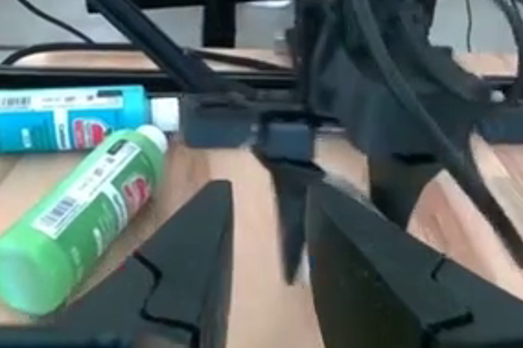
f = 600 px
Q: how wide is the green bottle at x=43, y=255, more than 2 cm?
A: yes
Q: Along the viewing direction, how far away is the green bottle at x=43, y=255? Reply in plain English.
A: Close to 31.1 cm.
